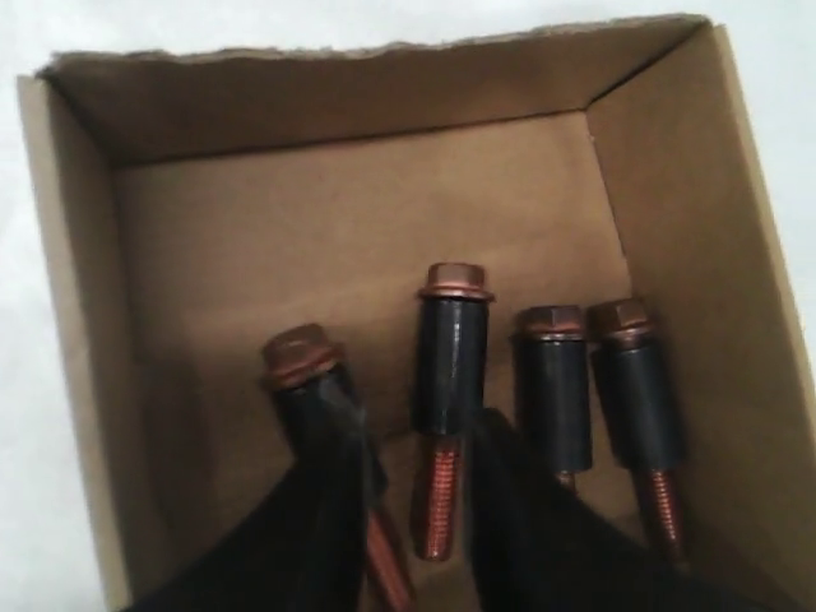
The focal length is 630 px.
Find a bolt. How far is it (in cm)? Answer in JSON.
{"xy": [451, 347], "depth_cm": 15.4}
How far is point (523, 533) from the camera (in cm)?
7.5
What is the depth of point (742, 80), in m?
0.220
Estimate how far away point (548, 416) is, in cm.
16.2
